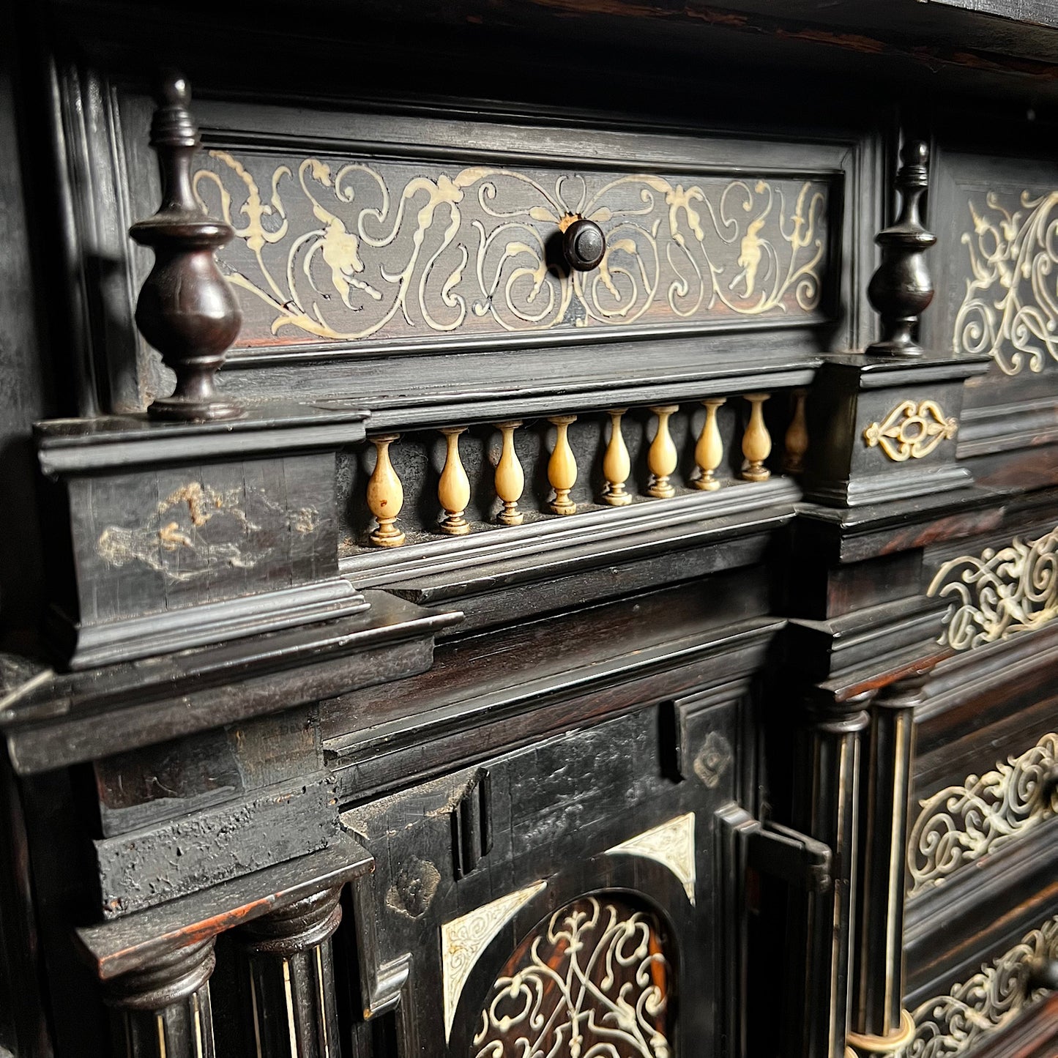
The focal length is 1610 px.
The ebonised baluster finial at (183, 270) is how far from the ivory turned baluster at (385, 495)?
a) 3.0 in b) 4.3 in c) 6.2 in d) 9.0 in
-> b)
Judging from the image, how far is the surface at (713, 761) from the surface at (492, 459)?
a) 12.2 in b) 6.9 in
-> b)
From where this photo was taken, how far away is the ivory turned baluster at (385, 495)?
a) 35.4 in b) 60.7 in c) 20.6 in
-> c)
